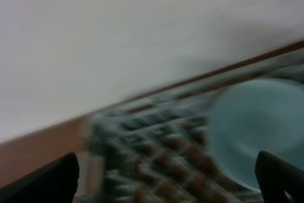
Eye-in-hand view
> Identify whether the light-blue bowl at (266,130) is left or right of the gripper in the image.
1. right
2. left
1
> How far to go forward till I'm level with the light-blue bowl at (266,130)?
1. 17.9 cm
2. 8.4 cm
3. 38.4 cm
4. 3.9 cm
1
